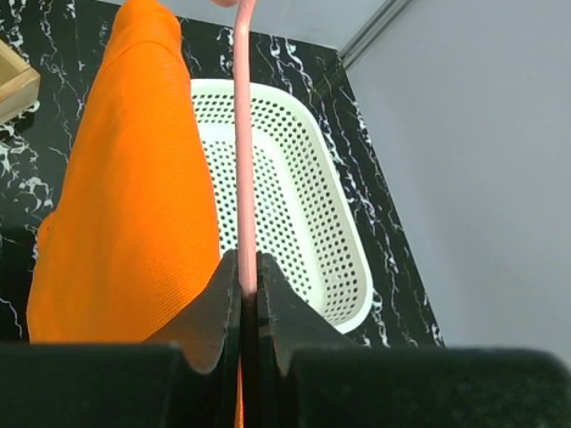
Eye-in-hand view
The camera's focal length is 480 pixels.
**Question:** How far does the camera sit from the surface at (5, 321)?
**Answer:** 46.3 cm

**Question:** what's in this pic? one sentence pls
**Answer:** A dark gripper around a thin pink rod, with orange fabric next to it and a white perforated basket on a black marbled surface.

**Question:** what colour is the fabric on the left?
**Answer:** Orange

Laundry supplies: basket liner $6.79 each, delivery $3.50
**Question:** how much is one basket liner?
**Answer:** $6.79

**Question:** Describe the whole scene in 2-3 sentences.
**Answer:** A dark gripper is at the bottom of the view, with a thin pink rod running up from between its jaws. Orange fabric is on the left, and a white basket full of small holes sits behind the rod on a black surface with white veining. Part of a wooden object shows at the left edge, and a plain grey surface fills the right side.

